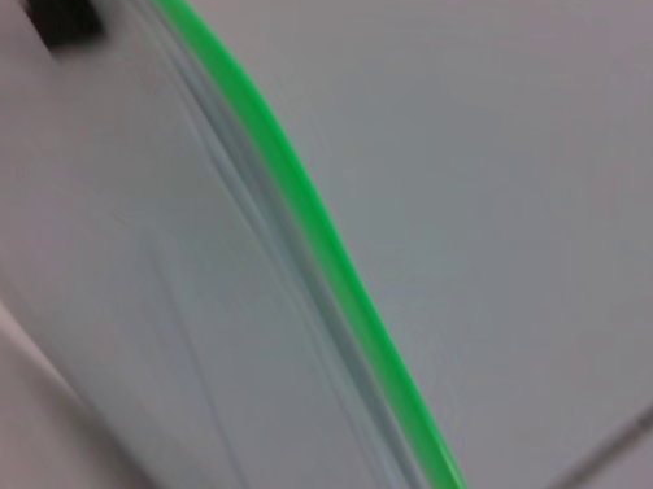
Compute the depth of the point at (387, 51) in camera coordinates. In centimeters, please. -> Looks like 36.1 cm.
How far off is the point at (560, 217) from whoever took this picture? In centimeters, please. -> About 29.1 cm from the camera.
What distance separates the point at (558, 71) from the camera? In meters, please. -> Depth: 0.304 m.
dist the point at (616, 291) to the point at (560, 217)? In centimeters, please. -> roughly 3.3 cm
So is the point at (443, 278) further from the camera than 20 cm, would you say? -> Yes
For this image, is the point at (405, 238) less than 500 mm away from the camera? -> Yes
